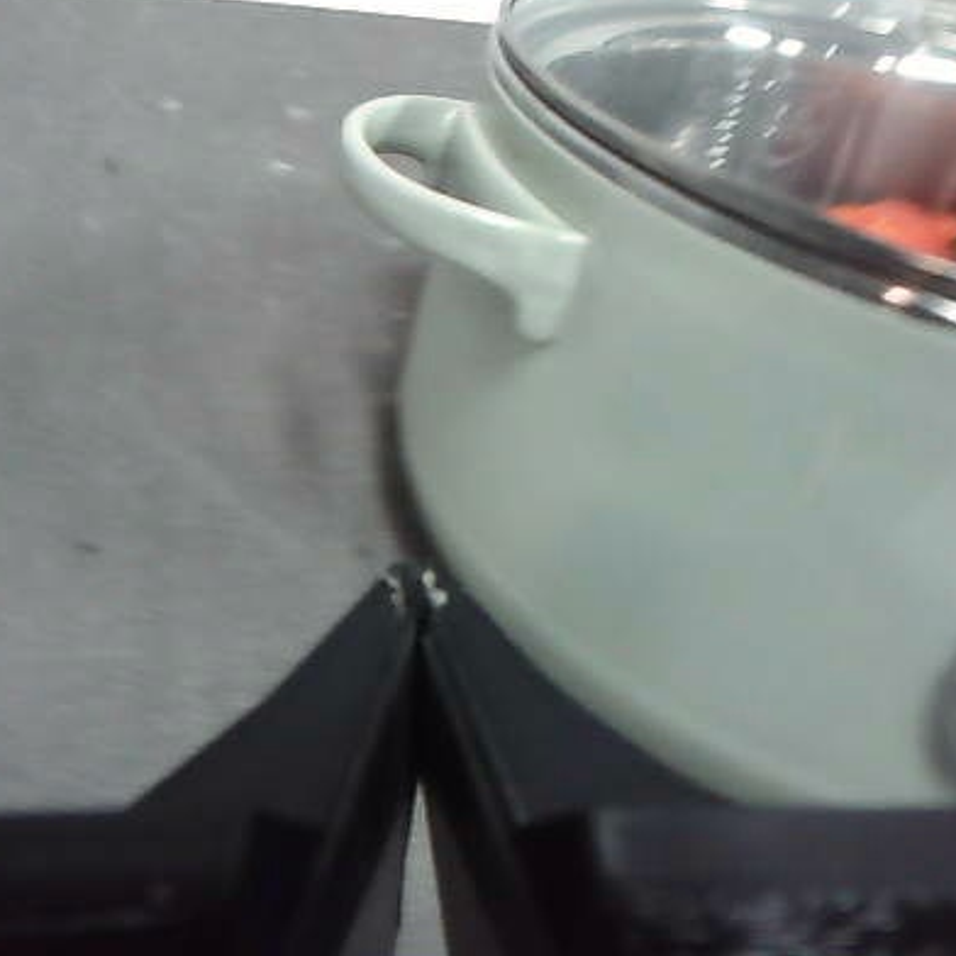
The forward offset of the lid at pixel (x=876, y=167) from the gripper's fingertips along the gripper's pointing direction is 24 centimetres.
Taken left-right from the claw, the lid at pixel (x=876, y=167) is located 15 centimetres to the right.
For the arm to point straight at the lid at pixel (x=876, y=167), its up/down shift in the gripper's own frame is 1 centimetre up.
